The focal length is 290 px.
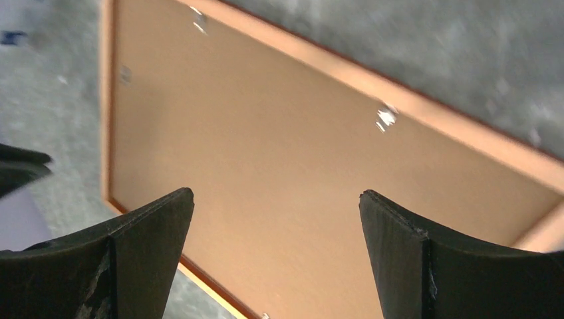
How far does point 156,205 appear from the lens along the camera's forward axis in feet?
0.37

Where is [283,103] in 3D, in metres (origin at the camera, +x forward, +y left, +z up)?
(0.255, 0.003, 0.048)

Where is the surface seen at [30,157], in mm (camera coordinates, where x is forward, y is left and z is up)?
(334, 301, 1)

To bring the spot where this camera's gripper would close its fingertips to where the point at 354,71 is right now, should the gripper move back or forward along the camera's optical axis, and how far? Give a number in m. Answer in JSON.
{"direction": "forward", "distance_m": 0.068}

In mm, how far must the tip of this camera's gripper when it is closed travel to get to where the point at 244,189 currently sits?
168

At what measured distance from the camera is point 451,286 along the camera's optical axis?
0.07 meters

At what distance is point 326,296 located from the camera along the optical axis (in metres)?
0.30

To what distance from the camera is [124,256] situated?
87mm

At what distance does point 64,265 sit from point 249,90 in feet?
0.73

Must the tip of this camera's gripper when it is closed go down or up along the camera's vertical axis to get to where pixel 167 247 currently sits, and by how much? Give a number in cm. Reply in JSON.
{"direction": "down", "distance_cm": 1.8}

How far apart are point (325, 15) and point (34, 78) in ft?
1.59

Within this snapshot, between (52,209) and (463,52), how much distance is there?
29.32 inches

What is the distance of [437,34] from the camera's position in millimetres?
185

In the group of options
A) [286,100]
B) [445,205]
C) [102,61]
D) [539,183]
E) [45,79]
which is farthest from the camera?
[45,79]

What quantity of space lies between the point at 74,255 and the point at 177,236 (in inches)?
2.45

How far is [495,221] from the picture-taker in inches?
8.09

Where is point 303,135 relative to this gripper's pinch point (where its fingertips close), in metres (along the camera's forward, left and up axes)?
(0.107, -0.020, 0.039)

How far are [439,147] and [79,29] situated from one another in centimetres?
42.6

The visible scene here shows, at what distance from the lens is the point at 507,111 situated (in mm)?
181

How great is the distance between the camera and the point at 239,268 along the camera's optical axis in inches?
14.17

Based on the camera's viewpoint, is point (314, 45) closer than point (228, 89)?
Yes

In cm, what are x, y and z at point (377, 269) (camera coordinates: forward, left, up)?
(12.0, -3.8, -4.7)

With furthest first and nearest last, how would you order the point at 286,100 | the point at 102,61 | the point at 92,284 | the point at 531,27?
the point at 102,61 > the point at 286,100 > the point at 531,27 > the point at 92,284

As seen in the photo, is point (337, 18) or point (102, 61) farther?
point (102, 61)

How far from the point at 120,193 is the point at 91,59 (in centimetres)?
19.5

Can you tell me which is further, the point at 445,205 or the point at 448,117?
the point at 445,205

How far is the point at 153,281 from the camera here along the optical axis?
0.346 ft
